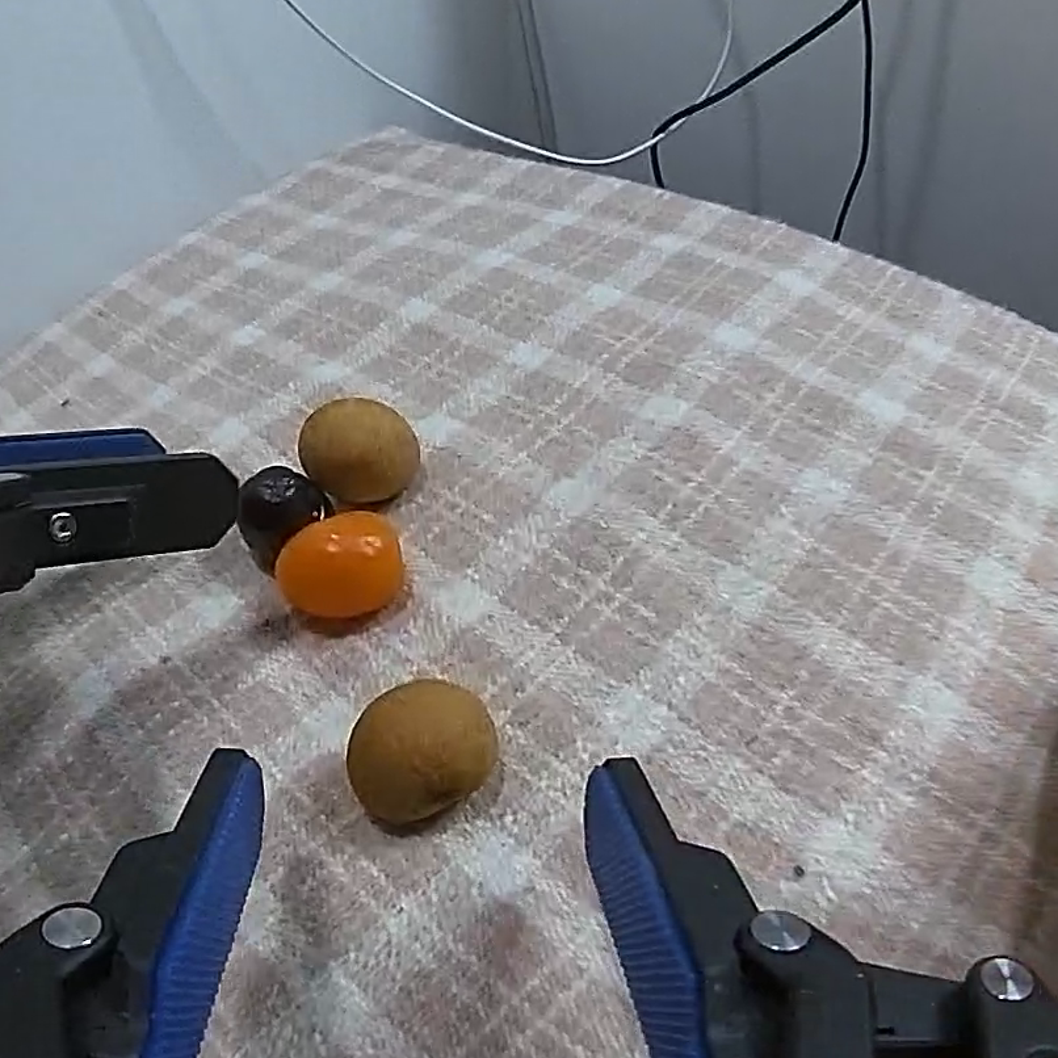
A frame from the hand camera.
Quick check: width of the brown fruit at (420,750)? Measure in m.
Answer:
Roughly 0.028 m
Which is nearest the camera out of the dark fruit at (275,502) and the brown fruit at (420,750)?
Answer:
The brown fruit
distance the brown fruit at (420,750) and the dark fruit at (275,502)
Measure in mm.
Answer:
Roughly 77 mm
